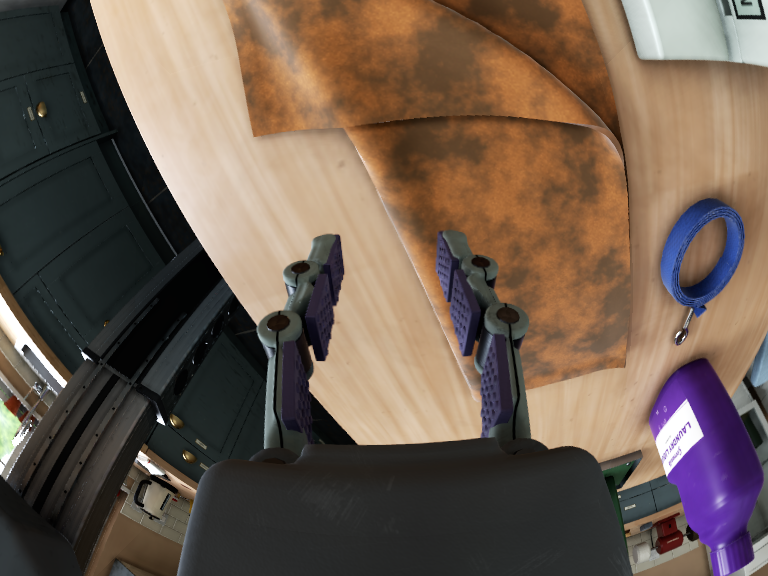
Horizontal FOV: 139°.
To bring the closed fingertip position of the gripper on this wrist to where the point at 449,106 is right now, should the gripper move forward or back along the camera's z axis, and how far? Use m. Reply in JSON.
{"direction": "forward", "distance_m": 0.024}

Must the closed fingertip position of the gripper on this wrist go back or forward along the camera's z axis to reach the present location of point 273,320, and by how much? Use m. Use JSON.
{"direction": "back", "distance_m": 0.043}

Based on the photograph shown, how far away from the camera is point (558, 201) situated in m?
0.193

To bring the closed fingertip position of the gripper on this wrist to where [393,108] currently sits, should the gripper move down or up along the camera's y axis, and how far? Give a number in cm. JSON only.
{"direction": "up", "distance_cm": 9.9}

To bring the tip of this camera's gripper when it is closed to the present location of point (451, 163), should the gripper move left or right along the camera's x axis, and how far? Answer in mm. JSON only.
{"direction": "right", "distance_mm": 41}

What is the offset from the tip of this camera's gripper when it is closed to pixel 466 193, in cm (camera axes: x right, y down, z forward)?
(5.2, -5.6, 6.1)

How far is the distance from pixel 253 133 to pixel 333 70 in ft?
0.254

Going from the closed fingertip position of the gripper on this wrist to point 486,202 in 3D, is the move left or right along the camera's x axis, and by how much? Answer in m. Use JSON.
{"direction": "right", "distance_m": 0.067}

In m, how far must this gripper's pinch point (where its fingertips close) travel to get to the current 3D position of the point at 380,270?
0.117

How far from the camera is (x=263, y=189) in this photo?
0.741ft

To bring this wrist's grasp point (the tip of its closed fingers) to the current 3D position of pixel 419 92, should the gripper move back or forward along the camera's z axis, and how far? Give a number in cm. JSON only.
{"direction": "forward", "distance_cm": 2.2}

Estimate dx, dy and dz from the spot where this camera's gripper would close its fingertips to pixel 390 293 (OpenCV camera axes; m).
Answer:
(0.003, 0.012, 0.129)

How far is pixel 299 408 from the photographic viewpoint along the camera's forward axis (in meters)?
0.077

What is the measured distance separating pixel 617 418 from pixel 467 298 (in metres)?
0.441

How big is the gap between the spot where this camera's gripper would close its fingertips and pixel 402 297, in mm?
131

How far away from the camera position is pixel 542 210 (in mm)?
199

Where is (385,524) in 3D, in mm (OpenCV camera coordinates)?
(0, 35, 38)

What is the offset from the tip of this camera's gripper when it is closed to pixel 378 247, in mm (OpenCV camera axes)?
(-7, -24, 104)

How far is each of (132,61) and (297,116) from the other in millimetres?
180

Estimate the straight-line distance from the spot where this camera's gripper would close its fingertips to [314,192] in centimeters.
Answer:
11.8
